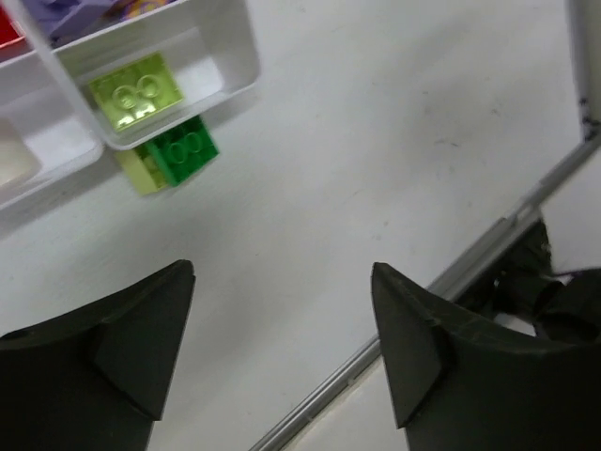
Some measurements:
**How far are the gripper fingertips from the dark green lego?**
about 12.5 cm

